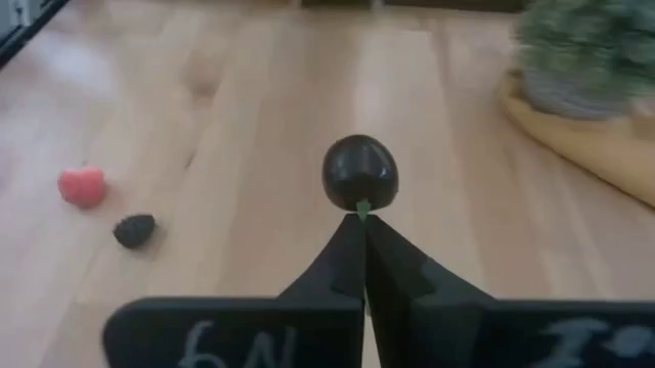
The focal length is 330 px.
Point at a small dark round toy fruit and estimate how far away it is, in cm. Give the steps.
Pixel: (360, 170)
Edge pixels: (322, 173), (397, 173)
Size in pixels = 397 − 322 = 75 px
Physical size ≈ 2.6 cm
Depth = focal length × physical size ÷ size in pixels = 330 × 2.6 ÷ 75 = 11.4 cm
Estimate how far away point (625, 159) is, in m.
0.281
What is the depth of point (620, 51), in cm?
23.8
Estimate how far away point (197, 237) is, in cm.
24.7
